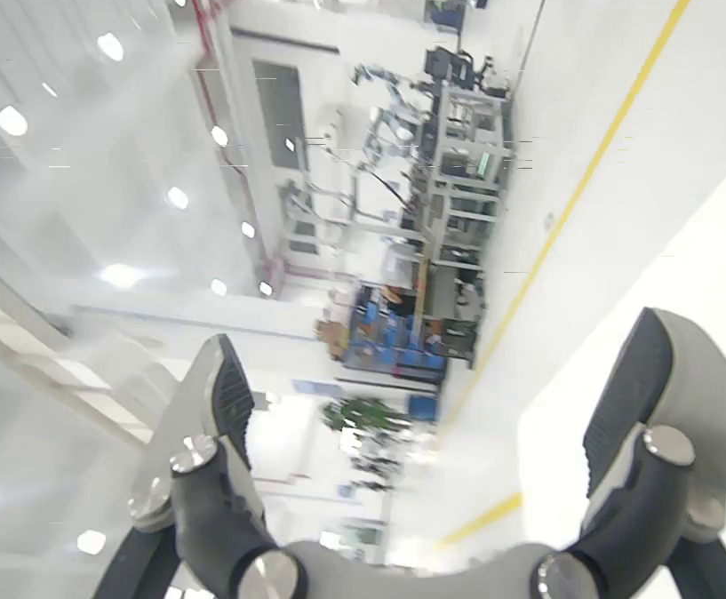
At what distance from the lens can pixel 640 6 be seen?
186.4cm

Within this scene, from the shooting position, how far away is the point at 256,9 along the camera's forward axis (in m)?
6.043

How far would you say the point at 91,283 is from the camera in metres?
5.299

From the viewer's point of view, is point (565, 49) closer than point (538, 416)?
No

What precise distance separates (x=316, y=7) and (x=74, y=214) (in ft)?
13.945

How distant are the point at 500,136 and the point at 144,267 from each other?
5.121 m

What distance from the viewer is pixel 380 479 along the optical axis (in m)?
7.296

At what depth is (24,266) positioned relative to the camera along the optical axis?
4766mm

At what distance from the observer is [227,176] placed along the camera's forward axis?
704.6cm

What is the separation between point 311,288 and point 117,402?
3350 mm

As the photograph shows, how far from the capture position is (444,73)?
4354 mm

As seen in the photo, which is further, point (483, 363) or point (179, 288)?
point (179, 288)

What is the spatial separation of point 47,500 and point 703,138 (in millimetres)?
7238

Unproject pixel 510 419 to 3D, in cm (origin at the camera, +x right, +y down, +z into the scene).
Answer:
(117.8, 94.9, 295.0)

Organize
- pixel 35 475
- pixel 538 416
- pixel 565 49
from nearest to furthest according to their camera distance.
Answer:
1. pixel 538 416
2. pixel 565 49
3. pixel 35 475

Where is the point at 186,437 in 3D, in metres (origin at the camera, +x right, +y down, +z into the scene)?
(-0.042, 0.034, 0.105)

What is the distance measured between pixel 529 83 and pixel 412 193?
5.442 feet

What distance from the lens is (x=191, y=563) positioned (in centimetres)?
7.9

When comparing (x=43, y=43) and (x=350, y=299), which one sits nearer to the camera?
(x=43, y=43)

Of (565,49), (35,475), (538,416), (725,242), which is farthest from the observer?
(35,475)

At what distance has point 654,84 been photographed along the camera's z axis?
5.491 feet

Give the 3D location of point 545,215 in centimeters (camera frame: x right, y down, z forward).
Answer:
(141.4, -64.4, 286.0)

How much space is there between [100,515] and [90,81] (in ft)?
18.384
